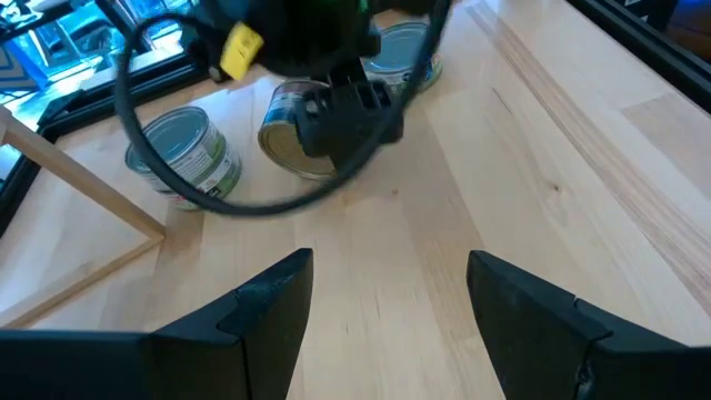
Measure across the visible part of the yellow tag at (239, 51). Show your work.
Actual size ≈ 1.7 cm
Edge pixels: (225, 43), (253, 59)
Size in the image = √((253 - 225)² + (59 - 43)²) = 32 px
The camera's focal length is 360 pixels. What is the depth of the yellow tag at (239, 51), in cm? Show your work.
Depth = focal length × actual size / size in the image = 360 × 1.7 / 32 = 19.1 cm
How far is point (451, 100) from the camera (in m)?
0.34
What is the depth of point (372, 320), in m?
0.24
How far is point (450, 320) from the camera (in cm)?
22.9
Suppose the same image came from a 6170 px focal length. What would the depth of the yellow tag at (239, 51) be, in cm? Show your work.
Depth = focal length × actual size / size in the image = 6170 × 1.7 / 32 = 327.8 cm
